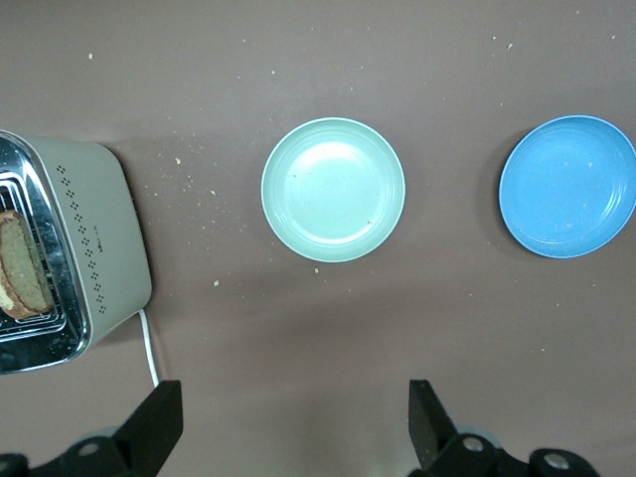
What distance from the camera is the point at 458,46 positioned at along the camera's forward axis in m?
0.520

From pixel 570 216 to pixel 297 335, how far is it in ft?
1.440

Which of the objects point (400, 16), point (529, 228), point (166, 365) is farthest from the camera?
point (166, 365)

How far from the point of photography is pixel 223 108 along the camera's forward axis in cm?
53.0

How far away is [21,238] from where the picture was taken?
1.216 feet

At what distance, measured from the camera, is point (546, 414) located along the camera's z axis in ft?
2.016

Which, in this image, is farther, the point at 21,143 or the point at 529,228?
the point at 529,228

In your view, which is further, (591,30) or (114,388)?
(114,388)

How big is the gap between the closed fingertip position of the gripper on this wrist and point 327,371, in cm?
45.6

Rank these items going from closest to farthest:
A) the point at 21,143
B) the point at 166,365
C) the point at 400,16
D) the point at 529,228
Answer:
the point at 21,143, the point at 400,16, the point at 529,228, the point at 166,365

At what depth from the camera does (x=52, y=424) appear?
611mm

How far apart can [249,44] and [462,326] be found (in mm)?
510

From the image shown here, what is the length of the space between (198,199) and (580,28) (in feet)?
1.890

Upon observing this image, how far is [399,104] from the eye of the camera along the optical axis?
1.746 feet

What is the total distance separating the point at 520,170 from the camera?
54.4 centimetres

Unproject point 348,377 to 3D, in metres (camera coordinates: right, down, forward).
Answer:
(0.042, 0.210, 0.601)

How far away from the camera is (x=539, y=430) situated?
24.38 inches

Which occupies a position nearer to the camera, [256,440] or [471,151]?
[471,151]

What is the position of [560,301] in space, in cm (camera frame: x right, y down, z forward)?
(36.5, 9.0, 58.2)

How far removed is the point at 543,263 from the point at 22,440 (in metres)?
0.861

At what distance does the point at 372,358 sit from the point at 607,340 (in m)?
0.368

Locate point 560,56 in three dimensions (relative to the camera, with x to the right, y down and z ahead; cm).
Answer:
(32.9, -25.6, 52.3)

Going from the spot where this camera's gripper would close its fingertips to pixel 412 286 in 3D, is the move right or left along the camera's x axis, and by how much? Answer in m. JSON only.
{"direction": "right", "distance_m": 0.148}

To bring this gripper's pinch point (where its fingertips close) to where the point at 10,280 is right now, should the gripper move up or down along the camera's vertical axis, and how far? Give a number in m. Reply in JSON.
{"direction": "up", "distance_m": 0.027}

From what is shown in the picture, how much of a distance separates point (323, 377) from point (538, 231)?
1.276ft

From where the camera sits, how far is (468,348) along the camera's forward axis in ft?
1.949

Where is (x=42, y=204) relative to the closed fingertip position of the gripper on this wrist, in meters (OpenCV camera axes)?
(-0.263, -0.100, 0.209)
